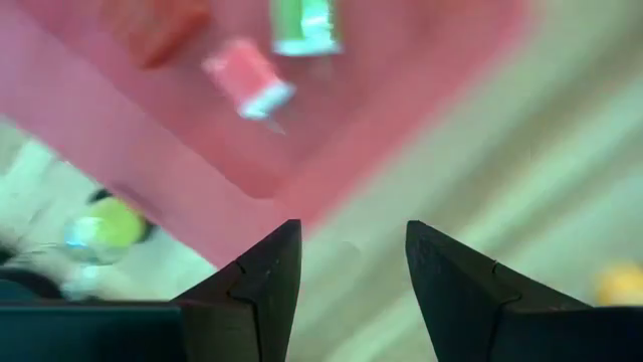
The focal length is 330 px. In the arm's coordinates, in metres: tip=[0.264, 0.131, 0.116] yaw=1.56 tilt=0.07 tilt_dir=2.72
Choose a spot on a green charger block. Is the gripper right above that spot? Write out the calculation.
Green charger block: at (304, 24)
Where the gripper would land: (335, 165)
Gap right in the picture ~ -0.017 m
Gap up in the picture ~ 0.078 m
Picture right, in the arm's axes = (cos(yaw), sin(yaw)) = (cos(1.56), sin(1.56)) = (0.011, 1.000)
Picture up, in the arm's axes = (-sin(yaw), cos(yaw)) = (-1.000, 0.011)
Move = gap right * picture right + gap up * picture up = -0.017 * (0.011, 1.000) + 0.078 * (-1.000, 0.011) = (-0.078, -0.016) m
New position = tip + move = (0.264, 0.131) + (-0.078, -0.016) = (0.186, 0.115) m
Distance to move = sqrt((-0.078)**2 + (-0.016)**2) = 0.080 m
Lined up (within 0.02 m)? 0.080 >= 0.02, so no
